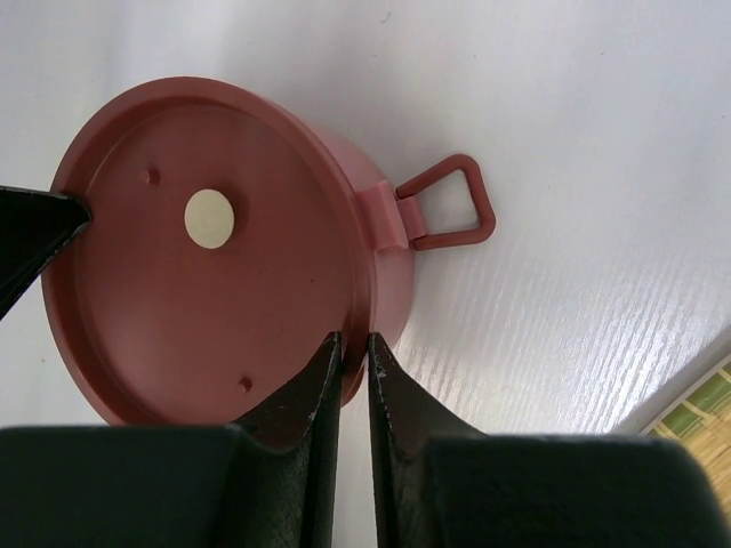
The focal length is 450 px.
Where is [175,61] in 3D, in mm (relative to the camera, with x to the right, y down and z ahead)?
(-100, -114, 233)

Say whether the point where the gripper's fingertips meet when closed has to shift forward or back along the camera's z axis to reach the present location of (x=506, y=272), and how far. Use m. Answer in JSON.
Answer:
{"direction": "forward", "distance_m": 0.045}

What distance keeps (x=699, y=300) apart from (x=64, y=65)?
342mm

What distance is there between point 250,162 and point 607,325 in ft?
0.509

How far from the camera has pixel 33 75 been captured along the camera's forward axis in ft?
0.866

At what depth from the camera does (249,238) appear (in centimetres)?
16.0

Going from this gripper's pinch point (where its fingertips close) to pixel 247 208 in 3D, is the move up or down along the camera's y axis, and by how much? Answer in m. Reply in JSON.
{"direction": "up", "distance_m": 0.045}

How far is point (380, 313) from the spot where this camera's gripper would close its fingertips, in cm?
1.2

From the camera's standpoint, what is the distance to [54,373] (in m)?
0.287

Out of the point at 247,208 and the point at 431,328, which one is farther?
the point at 431,328

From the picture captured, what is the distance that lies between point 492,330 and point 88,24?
10.74 inches

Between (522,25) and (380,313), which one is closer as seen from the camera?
(380,313)

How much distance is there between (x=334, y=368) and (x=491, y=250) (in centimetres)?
11.0

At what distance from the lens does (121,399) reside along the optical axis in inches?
7.35

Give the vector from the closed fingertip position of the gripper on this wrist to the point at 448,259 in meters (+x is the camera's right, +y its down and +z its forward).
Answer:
(0.041, -0.028, 0.052)

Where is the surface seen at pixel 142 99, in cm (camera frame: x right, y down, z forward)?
(-7.9, -6.3, 15.8)

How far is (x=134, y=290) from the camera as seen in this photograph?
7.15 inches

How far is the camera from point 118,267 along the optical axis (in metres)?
0.183

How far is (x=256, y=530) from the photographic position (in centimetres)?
3.2

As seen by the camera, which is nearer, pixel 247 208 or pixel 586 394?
pixel 247 208

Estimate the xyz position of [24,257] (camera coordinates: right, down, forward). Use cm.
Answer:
(-12.3, -0.7, 16.0)

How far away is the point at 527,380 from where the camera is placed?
0.646ft

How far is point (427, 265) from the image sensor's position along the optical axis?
204mm

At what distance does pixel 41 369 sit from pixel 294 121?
0.871 feet

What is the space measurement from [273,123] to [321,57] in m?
0.086
